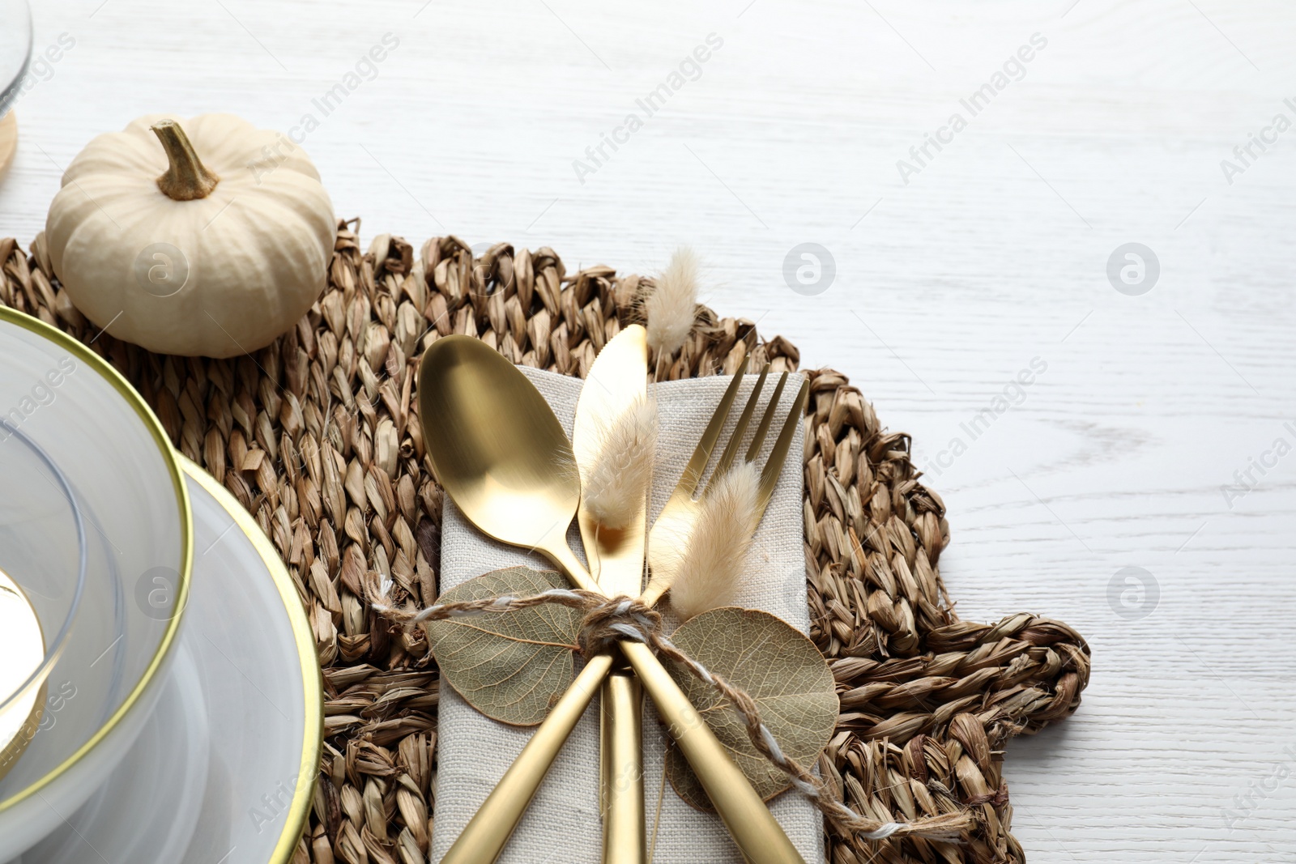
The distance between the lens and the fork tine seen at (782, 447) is 40.8cm.
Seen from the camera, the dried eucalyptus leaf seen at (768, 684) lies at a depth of 37.7cm.
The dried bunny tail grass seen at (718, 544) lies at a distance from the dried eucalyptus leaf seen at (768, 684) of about 3.8cm.
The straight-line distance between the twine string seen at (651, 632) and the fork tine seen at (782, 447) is 7.0cm.
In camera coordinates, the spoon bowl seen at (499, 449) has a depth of 40.0cm.
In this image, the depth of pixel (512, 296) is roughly 44.2cm.
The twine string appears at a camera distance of 37.1cm.
